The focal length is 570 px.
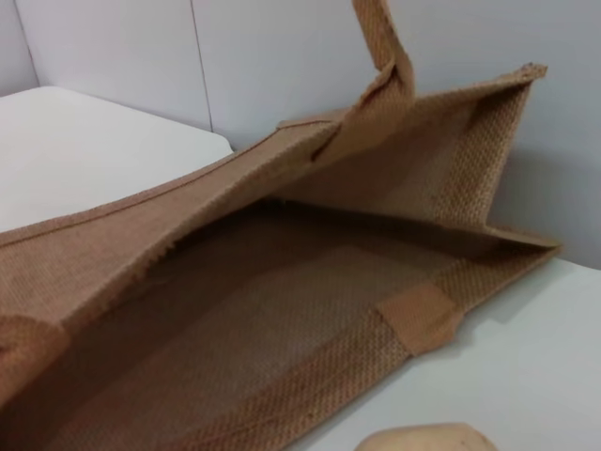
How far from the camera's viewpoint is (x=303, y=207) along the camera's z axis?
1.291 ft

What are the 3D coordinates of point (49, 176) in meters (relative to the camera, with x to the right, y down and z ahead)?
(-0.226, -0.044, 0.504)

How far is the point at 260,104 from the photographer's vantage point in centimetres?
49.3

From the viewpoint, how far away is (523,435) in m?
0.224

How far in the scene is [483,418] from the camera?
23.3 centimetres

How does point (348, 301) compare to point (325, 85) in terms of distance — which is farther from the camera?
point (325, 85)

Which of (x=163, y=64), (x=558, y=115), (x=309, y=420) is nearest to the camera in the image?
(x=309, y=420)

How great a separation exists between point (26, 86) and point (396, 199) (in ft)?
2.254

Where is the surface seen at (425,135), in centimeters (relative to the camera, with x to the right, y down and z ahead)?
(6.4, -4.9, 30.6)

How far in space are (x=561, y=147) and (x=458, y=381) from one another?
0.516ft

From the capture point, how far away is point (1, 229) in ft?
1.370

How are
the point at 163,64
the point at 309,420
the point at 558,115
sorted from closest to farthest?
the point at 309,420
the point at 558,115
the point at 163,64

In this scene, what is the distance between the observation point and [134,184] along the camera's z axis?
471mm

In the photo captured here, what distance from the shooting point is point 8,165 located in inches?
21.00

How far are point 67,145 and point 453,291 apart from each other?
0.432 meters

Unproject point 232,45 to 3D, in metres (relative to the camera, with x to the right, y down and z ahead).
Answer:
(-0.064, -0.155, 0.488)

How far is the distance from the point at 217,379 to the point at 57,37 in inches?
24.25

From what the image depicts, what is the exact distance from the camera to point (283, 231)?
0.370 metres

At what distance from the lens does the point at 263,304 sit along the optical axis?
0.302 metres

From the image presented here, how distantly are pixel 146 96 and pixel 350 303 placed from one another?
16.74 inches

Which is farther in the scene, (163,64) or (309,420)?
(163,64)

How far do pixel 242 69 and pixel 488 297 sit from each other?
299 millimetres

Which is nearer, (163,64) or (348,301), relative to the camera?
(348,301)
